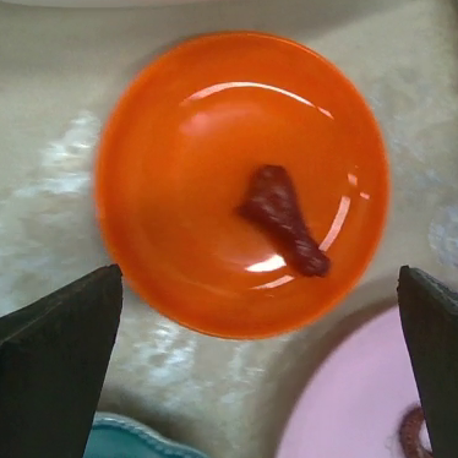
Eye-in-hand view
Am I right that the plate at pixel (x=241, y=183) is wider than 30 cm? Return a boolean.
False
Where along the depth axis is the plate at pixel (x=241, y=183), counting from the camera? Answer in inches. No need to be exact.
That's 10 in.
